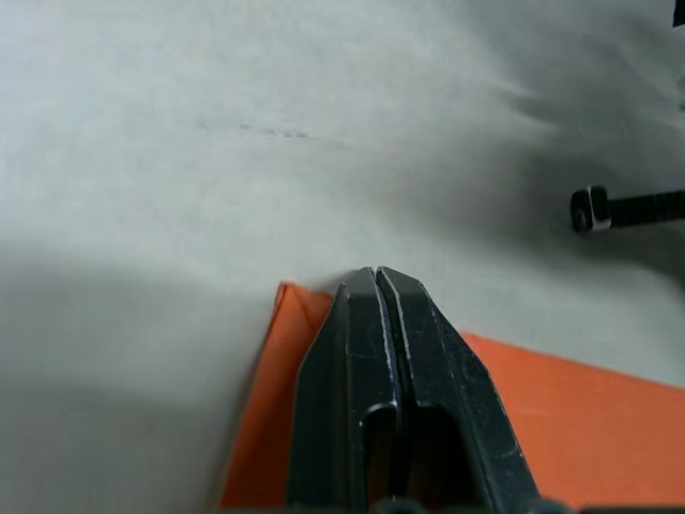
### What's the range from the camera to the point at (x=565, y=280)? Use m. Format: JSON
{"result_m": 0.118}

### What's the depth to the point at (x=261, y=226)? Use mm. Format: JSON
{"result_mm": 105}

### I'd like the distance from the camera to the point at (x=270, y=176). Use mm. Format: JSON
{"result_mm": 112}

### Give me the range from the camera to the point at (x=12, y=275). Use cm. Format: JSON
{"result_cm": 8.8}

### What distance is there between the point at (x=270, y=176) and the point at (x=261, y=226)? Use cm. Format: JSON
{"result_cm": 1.5}

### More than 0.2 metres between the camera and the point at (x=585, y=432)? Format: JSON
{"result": false}

